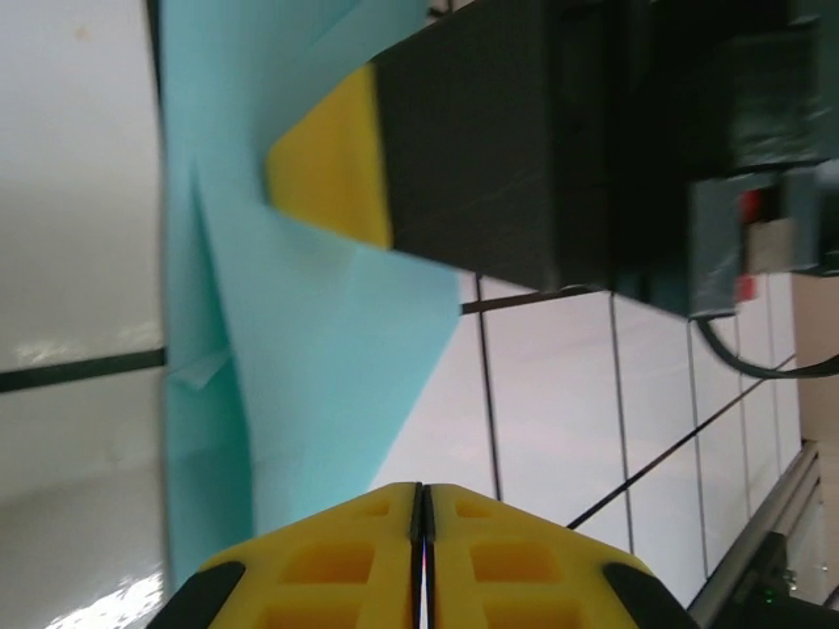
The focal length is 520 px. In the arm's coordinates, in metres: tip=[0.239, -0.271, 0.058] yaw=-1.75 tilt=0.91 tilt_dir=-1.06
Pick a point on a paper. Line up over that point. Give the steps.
Paper: at (303, 341)
Spot straight below the gripper: (279, 463)
Offset right in the image: about 0.005 m
Offset up in the image: about 0.031 m
Image right, in the arm's axes = (cos(yaw), sin(yaw)) = (cos(-1.75), sin(-1.75)) = (-0.178, -0.984)
Image up, in the arm's axes = (-sin(yaw), cos(yaw)) = (0.984, -0.178)
Move = offset right * image right + offset up * image up = 0.005 * (-0.178, -0.984) + 0.031 * (0.984, -0.178) = (0.030, -0.010) m
Target = tip + move = (0.239, -0.271) + (0.030, -0.010) = (0.269, -0.281) m
Length of the move = sqrt(0.030^2 + (-0.010)^2) = 0.032 m
Lined up to begin with (within 0.02 m)? 0.032 >= 0.02, so no
